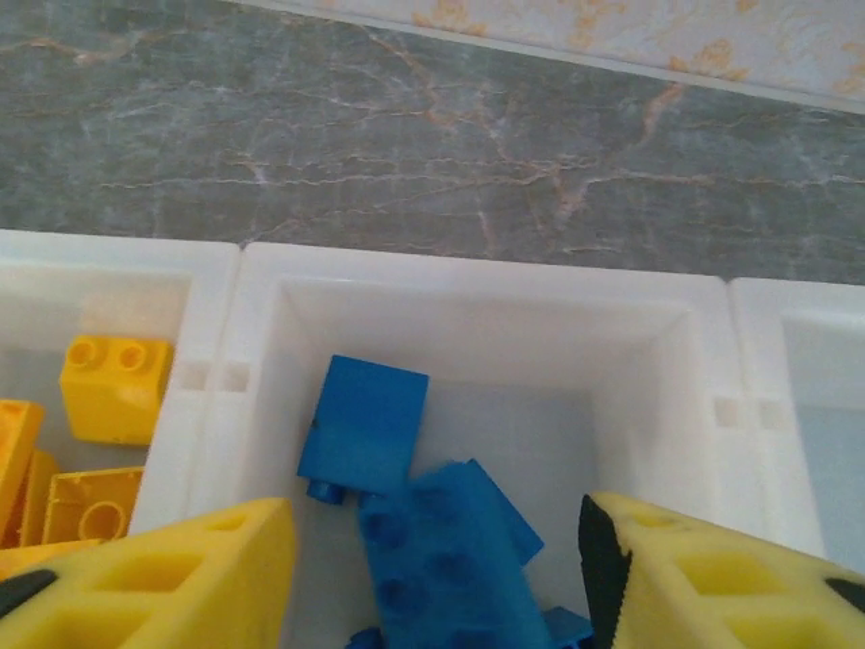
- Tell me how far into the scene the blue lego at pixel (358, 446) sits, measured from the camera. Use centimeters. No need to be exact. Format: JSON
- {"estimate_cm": 16}
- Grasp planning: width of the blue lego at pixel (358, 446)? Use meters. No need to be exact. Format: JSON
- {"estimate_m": 0.03}
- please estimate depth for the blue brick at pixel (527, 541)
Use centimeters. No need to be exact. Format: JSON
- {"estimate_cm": 15}
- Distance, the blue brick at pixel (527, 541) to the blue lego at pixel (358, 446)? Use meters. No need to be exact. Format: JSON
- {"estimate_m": 0.05}
